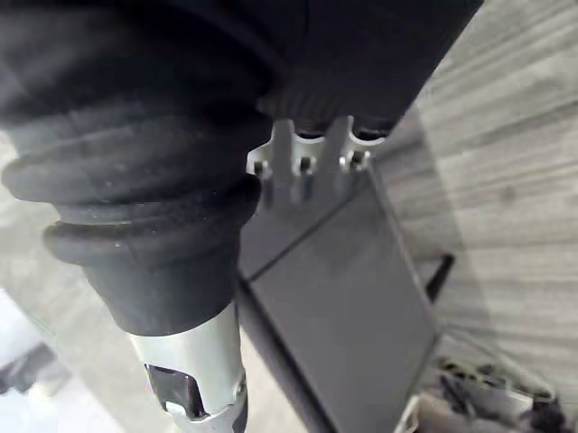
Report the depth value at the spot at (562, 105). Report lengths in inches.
20.7 inches.
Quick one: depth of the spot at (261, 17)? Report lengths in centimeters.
5.5 centimeters.
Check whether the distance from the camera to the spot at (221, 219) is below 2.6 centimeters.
No.
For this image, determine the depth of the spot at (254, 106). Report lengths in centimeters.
6.6 centimeters.
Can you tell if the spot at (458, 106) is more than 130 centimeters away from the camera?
No.
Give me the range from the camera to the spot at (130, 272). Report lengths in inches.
2.5 inches.
